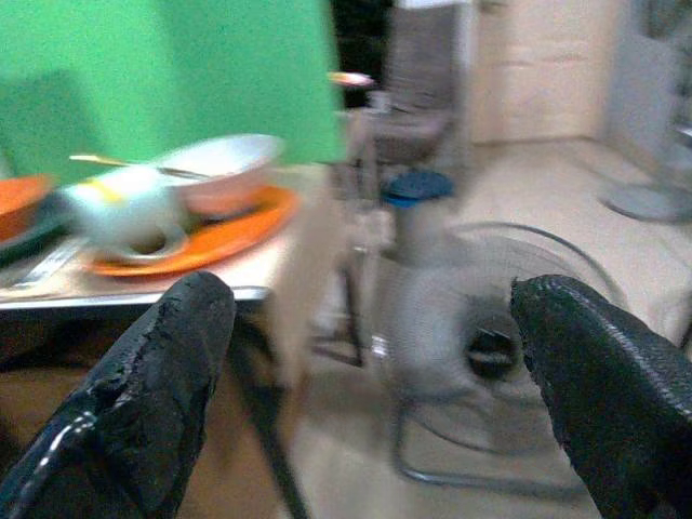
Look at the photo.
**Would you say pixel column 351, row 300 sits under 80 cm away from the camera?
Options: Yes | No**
No

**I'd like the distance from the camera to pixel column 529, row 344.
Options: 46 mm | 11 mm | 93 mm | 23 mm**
93 mm

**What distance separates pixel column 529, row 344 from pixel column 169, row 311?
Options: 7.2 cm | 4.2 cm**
7.2 cm

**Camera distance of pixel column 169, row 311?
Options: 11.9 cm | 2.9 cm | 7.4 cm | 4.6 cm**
7.4 cm

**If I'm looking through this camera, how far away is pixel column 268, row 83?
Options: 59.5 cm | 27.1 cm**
59.5 cm

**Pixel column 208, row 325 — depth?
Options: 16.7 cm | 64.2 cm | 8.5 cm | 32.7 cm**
8.5 cm

